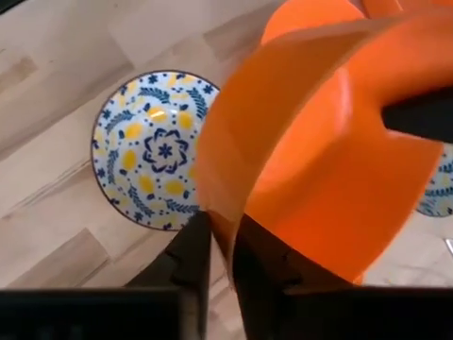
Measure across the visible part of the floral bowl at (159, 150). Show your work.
Actual span ≈ 11.5 cm
Edges: (135, 222), (162, 71)
Span in the image = √((162 - 135)² + (222 - 71)²) = 153 px
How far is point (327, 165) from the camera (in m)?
0.155
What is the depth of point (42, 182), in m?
0.265
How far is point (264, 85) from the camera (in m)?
0.088
